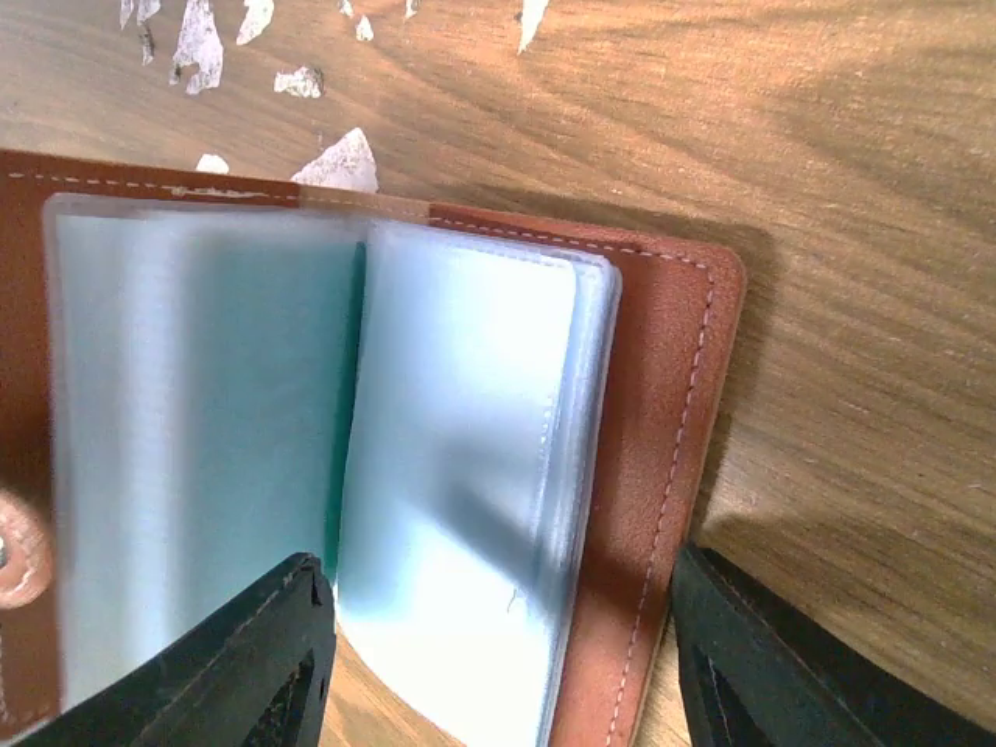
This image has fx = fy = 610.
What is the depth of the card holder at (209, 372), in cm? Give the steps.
Actual size ≈ 8.4 cm
Edge pixels: (58, 447), (588, 498)
Size in pixels = √((588 - 58)² + (498 - 447)²) = 532 px
Distance = focal length · actual size / size in pixels = 610 · 8.4 / 532 = 9.6 cm
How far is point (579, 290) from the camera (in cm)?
8.5
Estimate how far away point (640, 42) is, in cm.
9.1
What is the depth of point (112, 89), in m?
0.210
